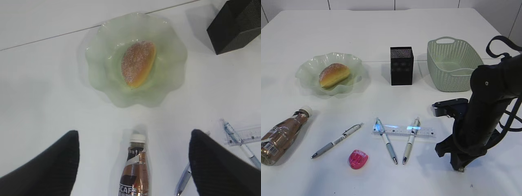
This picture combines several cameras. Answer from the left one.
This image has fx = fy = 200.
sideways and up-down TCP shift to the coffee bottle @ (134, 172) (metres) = right 0.004, down 0.207
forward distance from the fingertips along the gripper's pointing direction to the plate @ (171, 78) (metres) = 0.330
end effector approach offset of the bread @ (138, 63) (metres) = 0.306
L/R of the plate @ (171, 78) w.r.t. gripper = right
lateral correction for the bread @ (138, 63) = right
